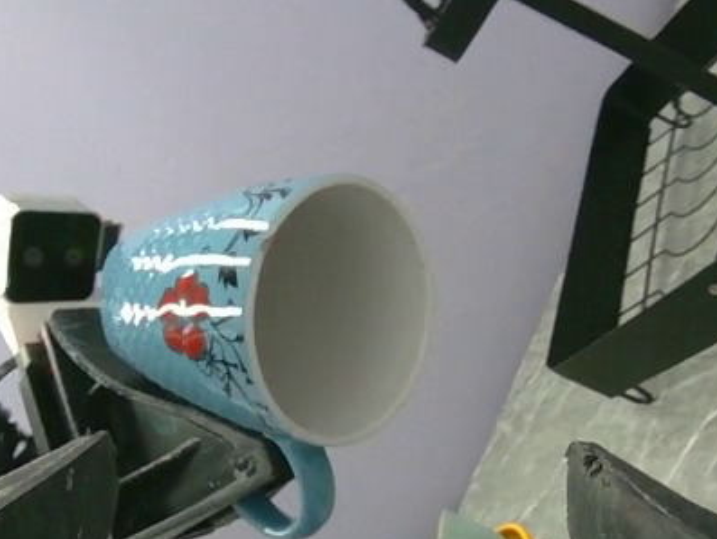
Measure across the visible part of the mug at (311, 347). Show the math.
Actual span ≈ 8.7 cm
Opposite edges: (203, 206), (374, 430)
Span in the image = √((374 − 203)² + (430 − 206)²) = 282 px
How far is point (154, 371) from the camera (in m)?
0.26
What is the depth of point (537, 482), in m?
0.65
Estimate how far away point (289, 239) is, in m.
0.24
